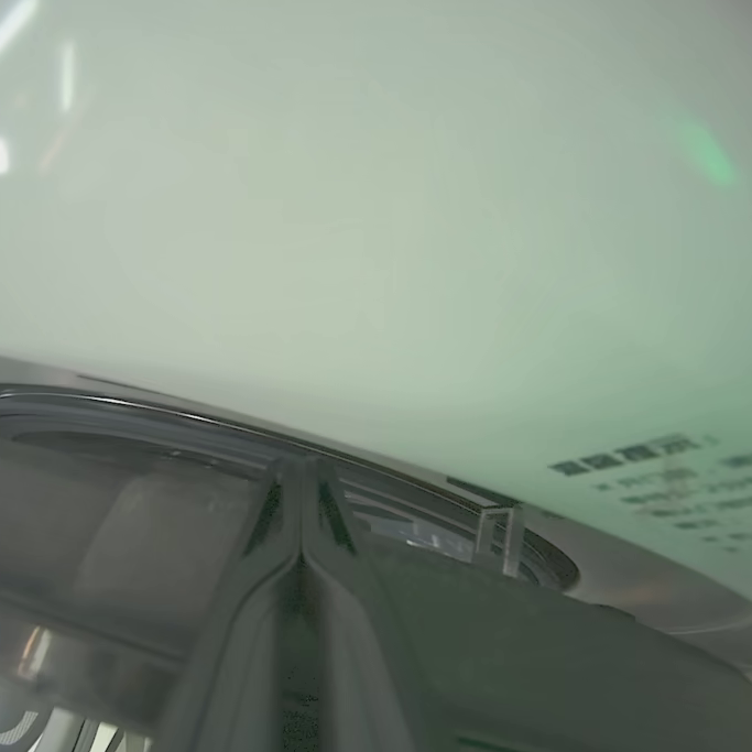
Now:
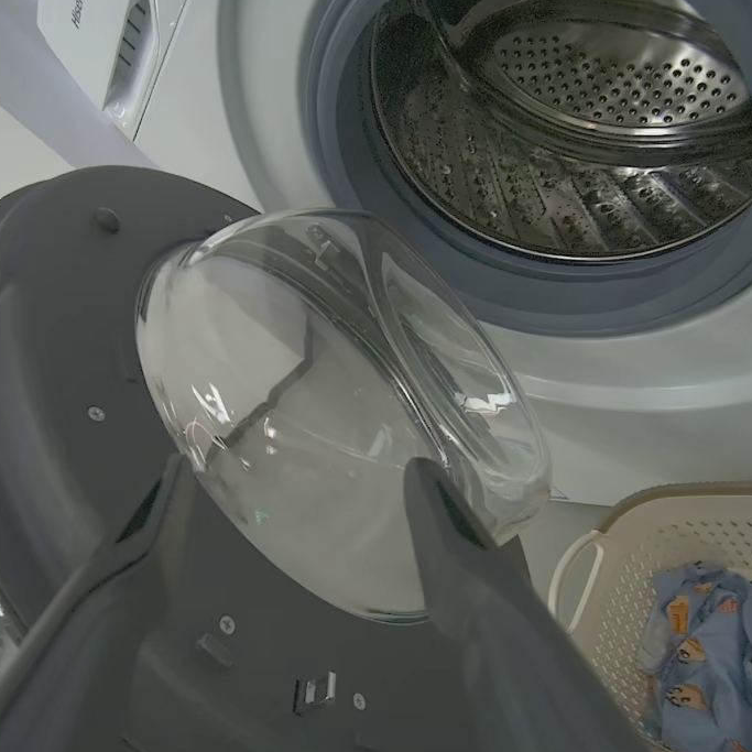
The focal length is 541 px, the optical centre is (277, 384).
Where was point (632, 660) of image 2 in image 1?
out of view
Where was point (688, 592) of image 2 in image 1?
out of view
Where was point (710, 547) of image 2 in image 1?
out of view
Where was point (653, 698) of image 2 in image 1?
out of view
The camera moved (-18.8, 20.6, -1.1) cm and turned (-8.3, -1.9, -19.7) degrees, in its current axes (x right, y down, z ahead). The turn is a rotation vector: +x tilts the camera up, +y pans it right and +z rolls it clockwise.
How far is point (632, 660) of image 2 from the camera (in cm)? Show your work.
Same point in image 1: out of view, so can't triangulate
Estimated depth ≈ 46.8 cm
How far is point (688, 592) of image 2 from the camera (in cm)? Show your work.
Same point in image 1: out of view, so can't triangulate
Estimated depth ≈ 45.2 cm
